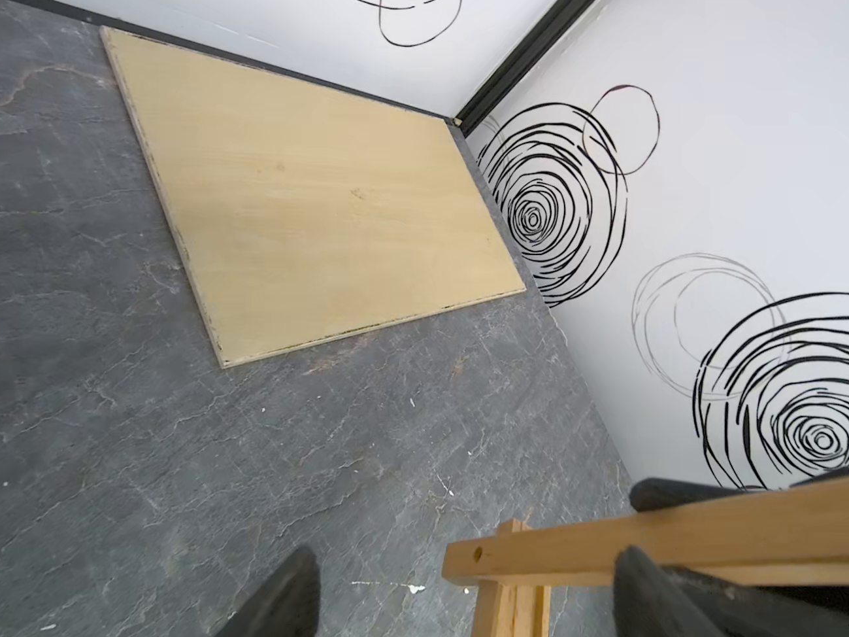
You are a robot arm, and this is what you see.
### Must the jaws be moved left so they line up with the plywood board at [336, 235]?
Yes

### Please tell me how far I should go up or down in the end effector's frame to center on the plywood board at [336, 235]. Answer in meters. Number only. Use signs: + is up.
-0.049

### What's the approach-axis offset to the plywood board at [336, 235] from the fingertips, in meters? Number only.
0.375

